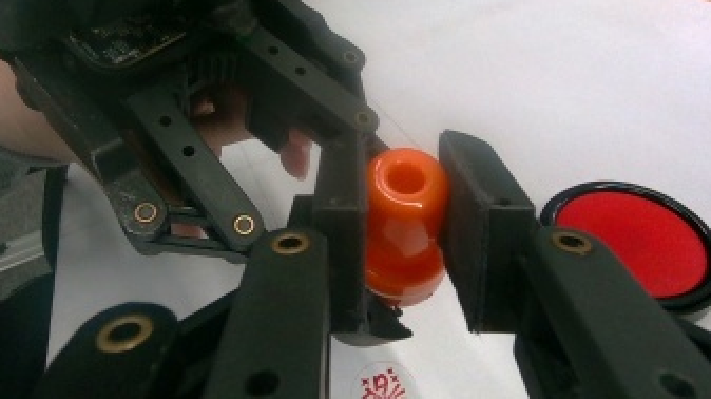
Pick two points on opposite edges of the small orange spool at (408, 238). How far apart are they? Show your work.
Physical size: about 3.5 cm
Opposite edges: (408, 148), (408, 305)
Size in pixels = 305 - 148 = 157 px
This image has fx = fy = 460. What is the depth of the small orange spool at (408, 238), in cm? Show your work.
Depth = focal length * physical size / size in pixels = 460 * 3.5 / 157 = 10.3 cm
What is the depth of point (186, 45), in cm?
12.4
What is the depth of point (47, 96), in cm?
11.1
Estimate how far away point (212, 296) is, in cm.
20.5
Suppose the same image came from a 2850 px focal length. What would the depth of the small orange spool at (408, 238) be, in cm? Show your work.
Depth = focal length * physical size / size in pixels = 2850 * 3.5 / 157 = 63.5 cm
